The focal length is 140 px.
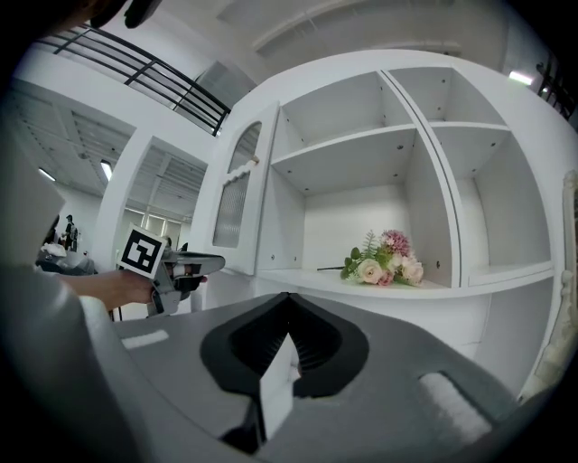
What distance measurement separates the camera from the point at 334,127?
0.51m

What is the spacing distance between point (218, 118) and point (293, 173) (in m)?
2.33

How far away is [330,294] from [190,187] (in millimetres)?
3017

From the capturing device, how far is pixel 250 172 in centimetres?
39.7

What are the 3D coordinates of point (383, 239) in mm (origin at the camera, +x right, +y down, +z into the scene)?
(169, 17, 219)

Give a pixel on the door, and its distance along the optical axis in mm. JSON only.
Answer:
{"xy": [237, 194], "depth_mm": 436}

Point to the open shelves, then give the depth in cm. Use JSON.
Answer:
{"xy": [361, 209], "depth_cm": 43.0}

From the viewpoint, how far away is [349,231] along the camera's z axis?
1.437 feet

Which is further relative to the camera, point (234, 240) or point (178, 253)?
point (234, 240)

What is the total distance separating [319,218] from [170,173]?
8.608 feet

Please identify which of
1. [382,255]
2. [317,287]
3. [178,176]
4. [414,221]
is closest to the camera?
[382,255]

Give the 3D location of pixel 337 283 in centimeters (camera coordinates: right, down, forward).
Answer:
(8.3, 9.4, 22.4)

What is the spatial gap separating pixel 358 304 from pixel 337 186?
0.40 meters

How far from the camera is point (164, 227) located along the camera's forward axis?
435.8cm

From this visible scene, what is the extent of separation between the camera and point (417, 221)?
0.28m

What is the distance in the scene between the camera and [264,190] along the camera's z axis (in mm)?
372

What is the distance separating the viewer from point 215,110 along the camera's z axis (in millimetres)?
1575

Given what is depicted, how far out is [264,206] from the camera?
36.0cm

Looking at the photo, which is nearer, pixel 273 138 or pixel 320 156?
pixel 320 156
